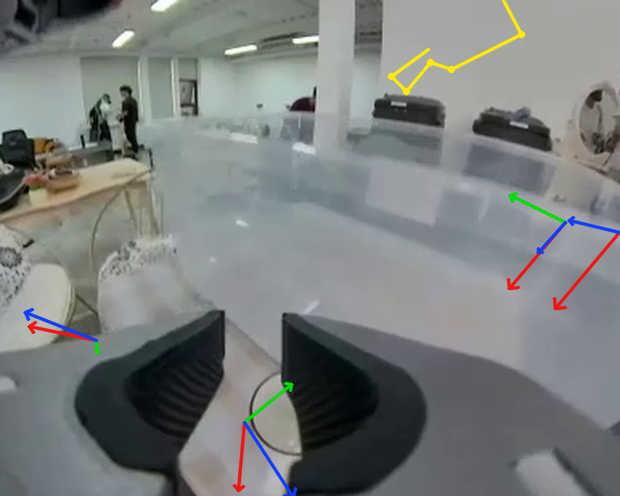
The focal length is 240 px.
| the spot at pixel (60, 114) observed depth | 9.3 feet |
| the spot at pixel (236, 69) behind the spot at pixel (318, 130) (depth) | 13.5 feet |
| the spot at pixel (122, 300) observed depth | 1.1 feet |
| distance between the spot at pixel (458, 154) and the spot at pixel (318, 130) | 1.0 feet |
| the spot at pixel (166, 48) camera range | 12.0 feet |
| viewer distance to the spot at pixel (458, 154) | 1.3 feet |
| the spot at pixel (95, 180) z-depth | 4.0 feet |
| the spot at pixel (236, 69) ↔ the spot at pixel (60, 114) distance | 14.3 feet |
